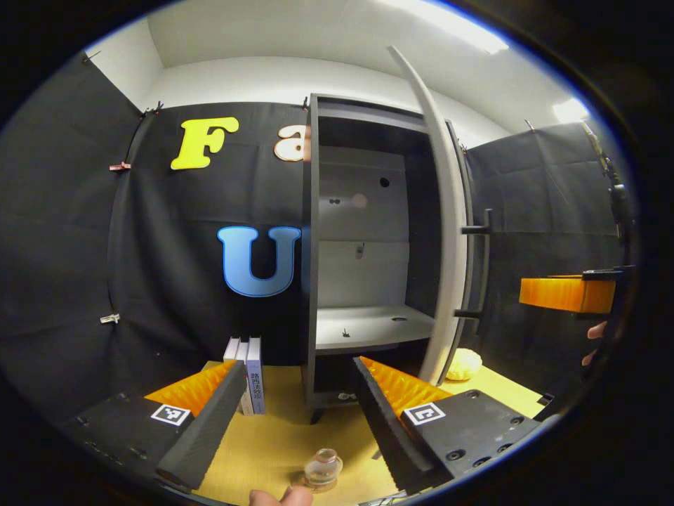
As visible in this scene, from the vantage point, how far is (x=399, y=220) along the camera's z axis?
0.75 m

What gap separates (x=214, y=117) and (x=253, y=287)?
0.89 meters

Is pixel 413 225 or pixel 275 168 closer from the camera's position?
pixel 413 225

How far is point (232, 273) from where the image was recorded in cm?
75.3

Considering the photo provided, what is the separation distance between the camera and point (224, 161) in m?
0.76

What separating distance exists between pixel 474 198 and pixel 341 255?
3.351 ft

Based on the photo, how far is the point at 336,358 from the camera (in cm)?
67.1

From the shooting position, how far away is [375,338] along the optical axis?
460 millimetres

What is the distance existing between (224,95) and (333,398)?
1.47 metres

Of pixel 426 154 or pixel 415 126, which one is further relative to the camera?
pixel 426 154

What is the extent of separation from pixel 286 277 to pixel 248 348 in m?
0.35

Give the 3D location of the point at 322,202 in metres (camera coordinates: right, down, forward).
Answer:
(-0.042, -0.183, 0.692)

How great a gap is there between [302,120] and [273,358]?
120.6 centimetres

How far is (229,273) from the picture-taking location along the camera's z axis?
749 mm

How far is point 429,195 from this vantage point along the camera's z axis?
628 mm

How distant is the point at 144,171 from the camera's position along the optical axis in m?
0.62

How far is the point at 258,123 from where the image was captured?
811 mm

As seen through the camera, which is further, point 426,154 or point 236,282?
point 236,282

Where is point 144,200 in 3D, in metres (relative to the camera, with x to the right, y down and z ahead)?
(-0.752, -0.248, 0.625)

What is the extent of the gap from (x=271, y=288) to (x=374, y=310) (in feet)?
1.26

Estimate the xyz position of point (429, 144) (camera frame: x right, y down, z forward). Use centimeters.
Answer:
(29.9, -37.0, 57.5)
